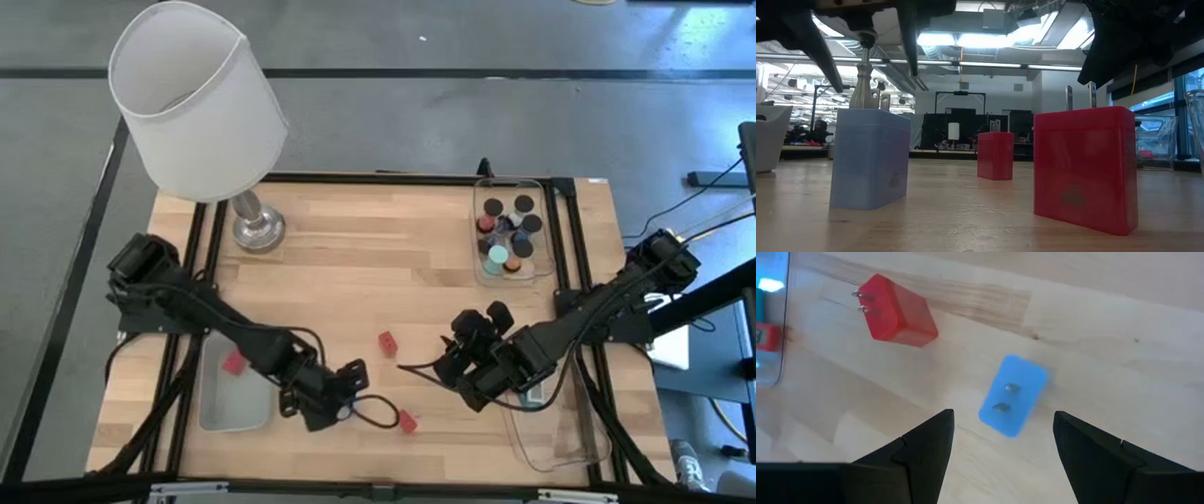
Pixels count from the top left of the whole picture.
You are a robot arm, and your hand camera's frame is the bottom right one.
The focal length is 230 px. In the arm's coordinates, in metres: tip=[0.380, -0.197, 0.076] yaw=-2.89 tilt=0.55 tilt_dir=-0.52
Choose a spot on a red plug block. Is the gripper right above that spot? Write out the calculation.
Red plug block: at (896, 309)
Where the gripper would land: (1035, 405)
Error right in the picture ≈ -0.091 m
Error up in the picture ≈ 0.073 m
Picture right, in the arm's axes = (cos(yaw), sin(yaw)) = (cos(-2.89), sin(-2.89)) = (-0.969, -0.249)
Picture up, in the arm's axes = (-sin(yaw), cos(yaw)) = (0.249, -0.969)
Move = error right × picture right + error up × picture up = -0.091 × (-0.969, -0.249) + 0.073 × (0.249, -0.969) = (0.106, -0.048) m
New position = tip + move = (0.380, -0.197) + (0.106, -0.048) = (0.486, -0.245) m
Length of the move = √(0.106² + (-0.048)²) = 0.116 m
Lined up (within 0.02 m)? 0.116 ≥ 0.02, so no
